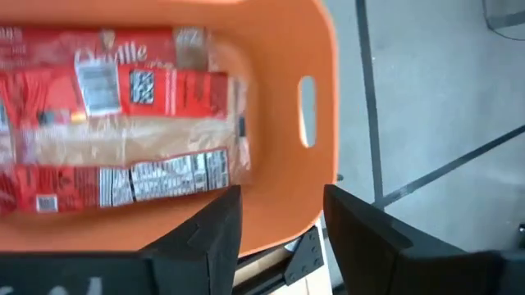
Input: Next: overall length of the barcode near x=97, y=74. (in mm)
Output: 41mm
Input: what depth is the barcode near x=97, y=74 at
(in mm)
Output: 207mm
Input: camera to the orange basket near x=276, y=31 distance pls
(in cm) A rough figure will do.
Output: 22cm
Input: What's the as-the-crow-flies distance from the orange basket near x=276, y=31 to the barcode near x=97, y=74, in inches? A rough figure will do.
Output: 6in
